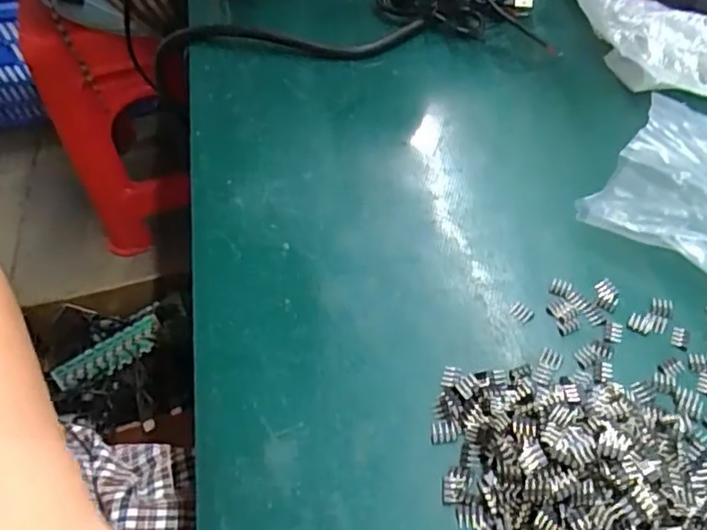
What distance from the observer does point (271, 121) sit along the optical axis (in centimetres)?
36.4

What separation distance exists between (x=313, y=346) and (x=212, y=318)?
0.164 ft

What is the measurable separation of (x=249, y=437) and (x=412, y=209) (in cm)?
13.9

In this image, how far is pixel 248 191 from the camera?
330 millimetres

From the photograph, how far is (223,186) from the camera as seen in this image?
0.33 metres

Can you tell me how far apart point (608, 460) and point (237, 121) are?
0.904 feet

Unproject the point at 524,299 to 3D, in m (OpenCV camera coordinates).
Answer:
(0.081, 0.016, 0.273)

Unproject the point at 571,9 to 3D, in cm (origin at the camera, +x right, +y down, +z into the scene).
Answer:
(15.4, -18.2, 39.7)

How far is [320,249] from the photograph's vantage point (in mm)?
300

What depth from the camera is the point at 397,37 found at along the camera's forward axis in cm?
40.4

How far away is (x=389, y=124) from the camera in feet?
1.17

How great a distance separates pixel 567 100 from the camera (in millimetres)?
359

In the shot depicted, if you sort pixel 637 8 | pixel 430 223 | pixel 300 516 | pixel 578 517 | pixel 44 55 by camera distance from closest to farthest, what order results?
1. pixel 578 517
2. pixel 300 516
3. pixel 430 223
4. pixel 637 8
5. pixel 44 55

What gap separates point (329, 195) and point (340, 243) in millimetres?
35

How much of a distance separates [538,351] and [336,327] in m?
0.09

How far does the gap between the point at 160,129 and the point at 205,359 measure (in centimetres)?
131.1

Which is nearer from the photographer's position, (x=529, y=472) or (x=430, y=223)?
(x=529, y=472)

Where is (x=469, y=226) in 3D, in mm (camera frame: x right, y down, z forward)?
(61, -20, 303)

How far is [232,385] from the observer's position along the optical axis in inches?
10.37

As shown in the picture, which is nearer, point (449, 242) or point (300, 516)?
point (300, 516)

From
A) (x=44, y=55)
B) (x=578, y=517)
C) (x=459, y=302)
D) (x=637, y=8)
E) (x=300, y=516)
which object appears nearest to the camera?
(x=578, y=517)

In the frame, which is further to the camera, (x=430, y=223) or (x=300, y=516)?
(x=430, y=223)

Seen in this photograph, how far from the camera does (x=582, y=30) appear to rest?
39.5 cm
